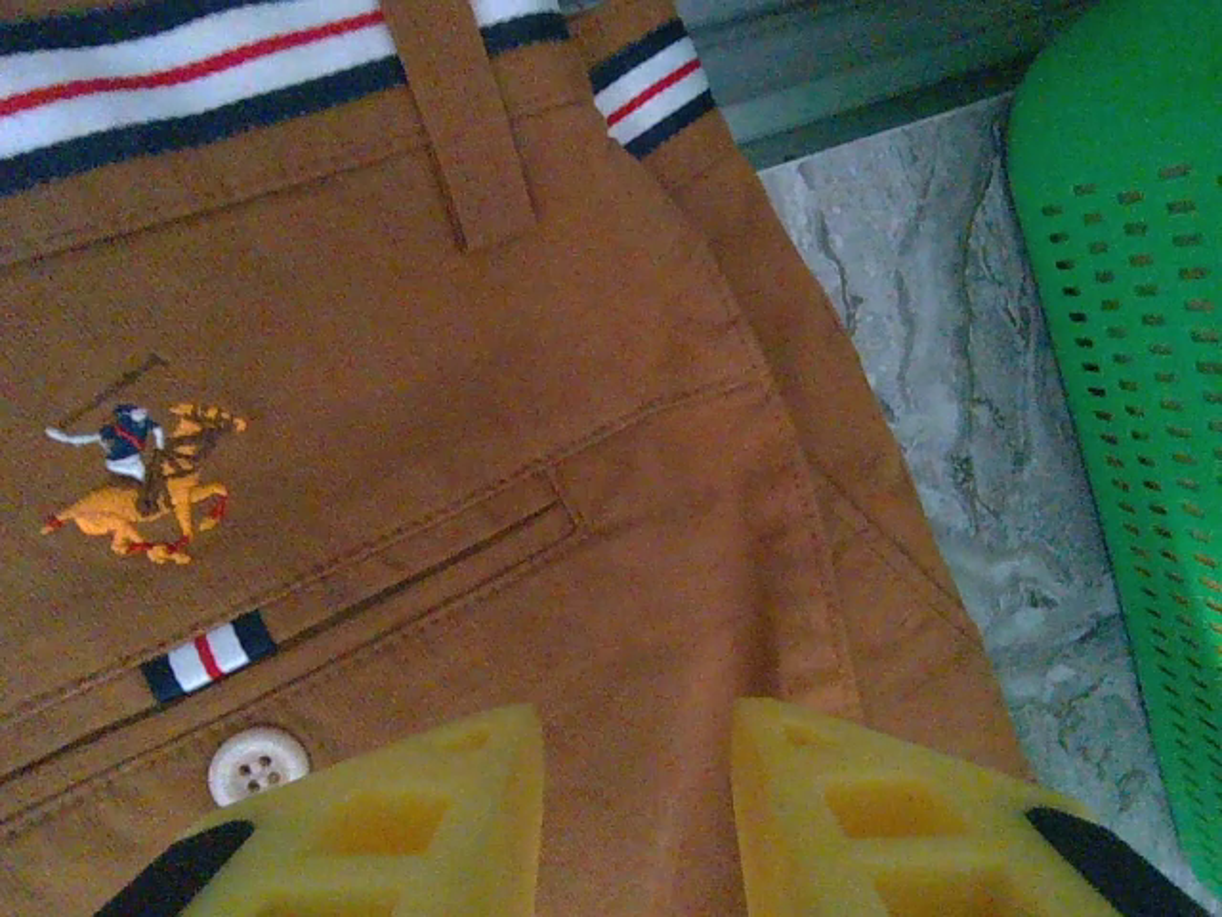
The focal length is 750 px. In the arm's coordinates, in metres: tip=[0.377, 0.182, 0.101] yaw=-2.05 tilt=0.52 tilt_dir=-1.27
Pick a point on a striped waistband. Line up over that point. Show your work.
Striped waistband: pixel (191, 86)
Going straight down, the gripper lands at: (513, 608)
Gap right in the picture ~ -0.054 m
Gap up in the picture ~ 0.097 m
Picture right, in the arm's axes = (cos(yaw), sin(yaw)) = (cos(-2.05), sin(-2.05)) = (-0.461, -0.887)
Picture up, in the arm's axes = (-sin(yaw), cos(yaw)) = (0.887, -0.461)
Move = gap right * picture right + gap up * picture up = -0.054 * (-0.461, -0.887) + 0.097 * (0.887, -0.461) = (0.111, 0.003) m
New position = tip + move = (0.377, 0.182) + (0.111, 0.003) = (0.488, 0.185) m
Length of the move = sqrt(0.111**2 + 0.003**2) = 0.111 m
Already lined up (within 0.02 m)? 0.111 >= 0.02, so no
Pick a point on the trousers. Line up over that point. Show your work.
Trousers: pixel (478, 383)
Going straight down, the gripper lands at: (513, 608)
Gap right in the picture ~ -0.005 m
Gap up in the picture ~ 0.045 m
Picture right, in the arm's axes = (cos(yaw), sin(yaw)) = (cos(-2.05), sin(-2.05)) = (-0.461, -0.887)
Picture up, in the arm's axes = (-sin(yaw), cos(yaw)) = (0.887, -0.461)
Move = gap right * picture right + gap up * picture up = -0.005 * (-0.461, -0.887) + 0.045 * (0.887, -0.461) = (0.042, -0.016) m
New position = tip + move = (0.377, 0.182) + (0.042, -0.016) = (0.419, 0.166) m
Length of the move = sqrt(0.042**2 + (-0.016)**2) = 0.045 m
Already lined up (within 0.02 m)? 0.045 >= 0.02, so no
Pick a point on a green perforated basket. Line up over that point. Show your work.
Green perforated basket: pixel (1127, 383)
Going straight down, the gripper lands at: (513, 608)
Gap right in the picture ~ 0.158 m
Gap up in the picture ~ 0.045 m
Picture right, in the arm's axes = (cos(yaw), sin(yaw)) = (cos(-2.05), sin(-2.05)) = (-0.461, -0.887)
Picture up, in the arm's axes = (-sin(yaw), cos(yaw)) = (0.887, -0.461)
Move = gap right * picture right + gap up * picture up = 0.158 * (-0.461, -0.887) + 0.045 * (0.887, -0.461) = (-0.033, -0.161) m
New position = tip + move = (0.377, 0.182) + (-0.033, -0.161) = (0.344, 0.021) m
Length of the move = sqrt((-0.033)**2 + (-0.161)**2) = 0.164 m
Already lined up (within 0.02 m)? 0.164 >= 0.02, so no
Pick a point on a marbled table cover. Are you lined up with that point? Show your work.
Marbled table cover: pixel (955, 383)
Going straight down, the gripper lands at: (513, 608)
Gap right in the picture ~ 0.133 m
Gap up in the picture ~ 0.045 m
Picture right, in the arm's axes = (cos(yaw), sin(yaw)) = (cos(-2.05), sin(-2.05)) = (-0.461, -0.887)
Picture up, in the arm's axes = (-sin(yaw), cos(yaw)) = (0.887, -0.461)
Move = gap right * picture right + gap up * picture up = 0.133 * (-0.461, -0.887) + 0.045 * (0.887, -0.461) = (-0.021, -0.139) m
New position = tip + move = (0.377, 0.182) + (-0.021, -0.139) = (0.356, 0.043) m
Length of the move = sqrt((-0.021)**2 + (-0.139)**2) = 0.141 m
Lined up (within 0.02 m)? 0.141 >= 0.02, so no
